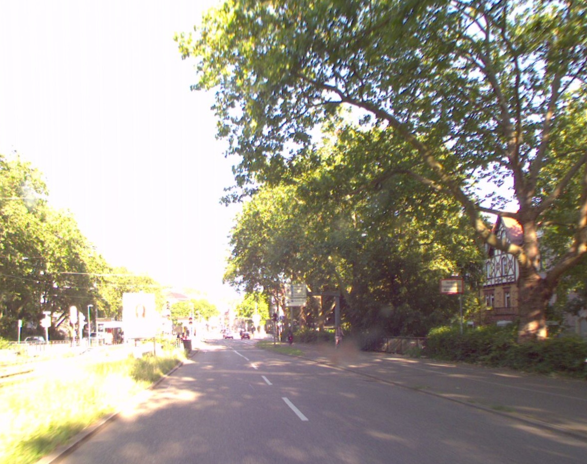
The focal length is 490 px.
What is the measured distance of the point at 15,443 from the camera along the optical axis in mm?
5329

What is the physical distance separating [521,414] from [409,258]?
2118 centimetres

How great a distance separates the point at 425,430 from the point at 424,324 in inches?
911

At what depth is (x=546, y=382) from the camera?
13.4 meters

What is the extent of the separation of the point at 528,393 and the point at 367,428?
216 inches

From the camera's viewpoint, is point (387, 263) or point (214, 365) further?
point (387, 263)

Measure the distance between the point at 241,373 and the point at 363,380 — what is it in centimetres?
469

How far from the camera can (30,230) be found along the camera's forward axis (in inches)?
1754

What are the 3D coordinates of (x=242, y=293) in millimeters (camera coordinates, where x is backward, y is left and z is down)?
(-65261, 7056, 8059)

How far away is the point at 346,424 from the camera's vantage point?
7.83 meters

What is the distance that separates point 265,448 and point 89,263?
7274 cm

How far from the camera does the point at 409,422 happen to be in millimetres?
8137

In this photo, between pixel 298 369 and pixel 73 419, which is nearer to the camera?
pixel 73 419

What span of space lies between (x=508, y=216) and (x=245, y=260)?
38030 millimetres

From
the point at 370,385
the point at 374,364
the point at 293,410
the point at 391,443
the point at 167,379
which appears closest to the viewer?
the point at 391,443

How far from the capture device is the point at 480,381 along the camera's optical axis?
46.1 ft

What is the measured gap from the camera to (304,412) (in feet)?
29.3

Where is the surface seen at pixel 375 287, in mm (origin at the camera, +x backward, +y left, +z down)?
(-30618, -4760, 3417)

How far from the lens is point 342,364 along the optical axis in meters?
21.6

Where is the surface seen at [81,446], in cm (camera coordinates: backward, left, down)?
(-591, 284, 281)

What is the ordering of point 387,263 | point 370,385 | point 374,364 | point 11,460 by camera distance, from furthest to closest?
point 387,263 > point 374,364 > point 370,385 > point 11,460

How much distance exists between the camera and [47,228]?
46.3 metres

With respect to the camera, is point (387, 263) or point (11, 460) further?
point (387, 263)
